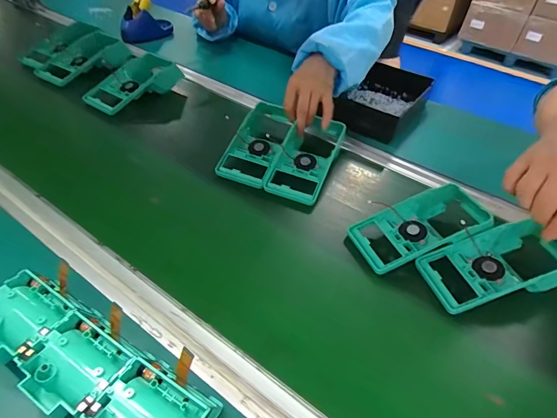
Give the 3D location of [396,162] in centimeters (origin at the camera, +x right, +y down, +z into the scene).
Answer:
(21.0, -8.3, 65.5)

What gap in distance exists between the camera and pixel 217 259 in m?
0.703

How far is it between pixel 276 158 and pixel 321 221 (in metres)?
0.218

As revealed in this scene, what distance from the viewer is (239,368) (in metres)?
0.339

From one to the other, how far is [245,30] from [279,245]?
63.1 cm

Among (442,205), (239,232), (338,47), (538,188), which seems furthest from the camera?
(239,232)

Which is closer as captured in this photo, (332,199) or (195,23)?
(332,199)

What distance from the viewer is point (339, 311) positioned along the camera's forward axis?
2.529 feet

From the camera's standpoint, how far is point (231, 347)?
1.165ft

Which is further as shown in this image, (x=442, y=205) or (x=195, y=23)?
(x=195, y=23)

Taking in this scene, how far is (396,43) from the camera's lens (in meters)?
1.917

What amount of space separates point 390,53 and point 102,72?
1552 millimetres

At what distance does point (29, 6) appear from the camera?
94.9cm

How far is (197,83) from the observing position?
738 mm

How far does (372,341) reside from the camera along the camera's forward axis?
77.1 cm

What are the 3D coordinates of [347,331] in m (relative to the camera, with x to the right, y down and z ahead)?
(0.146, 0.260, 0.773)

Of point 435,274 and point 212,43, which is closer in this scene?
point 435,274

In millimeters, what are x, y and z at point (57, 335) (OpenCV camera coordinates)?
(-184, 106, 308)

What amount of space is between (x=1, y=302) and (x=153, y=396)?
0.168 m

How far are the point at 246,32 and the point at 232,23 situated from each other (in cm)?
4.5

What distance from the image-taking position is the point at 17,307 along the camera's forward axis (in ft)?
1.076

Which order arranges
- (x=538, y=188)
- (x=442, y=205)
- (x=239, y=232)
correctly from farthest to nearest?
1. (x=239, y=232)
2. (x=442, y=205)
3. (x=538, y=188)

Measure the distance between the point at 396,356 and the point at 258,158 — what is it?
1.699 feet
